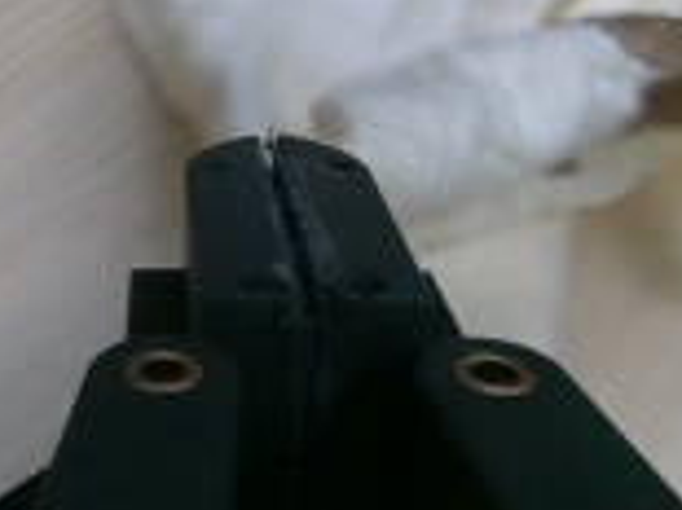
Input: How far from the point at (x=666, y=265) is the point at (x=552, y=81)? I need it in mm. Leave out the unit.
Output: 62
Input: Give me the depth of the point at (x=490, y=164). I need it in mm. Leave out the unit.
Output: 158
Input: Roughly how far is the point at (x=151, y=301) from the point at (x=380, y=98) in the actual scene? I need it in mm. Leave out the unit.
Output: 80
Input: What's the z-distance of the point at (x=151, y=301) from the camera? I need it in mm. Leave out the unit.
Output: 89
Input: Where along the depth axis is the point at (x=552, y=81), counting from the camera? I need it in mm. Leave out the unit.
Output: 161
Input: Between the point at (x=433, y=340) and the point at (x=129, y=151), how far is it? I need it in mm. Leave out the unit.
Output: 125
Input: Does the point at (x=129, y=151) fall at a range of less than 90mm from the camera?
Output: no
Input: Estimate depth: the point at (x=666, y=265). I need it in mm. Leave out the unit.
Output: 206
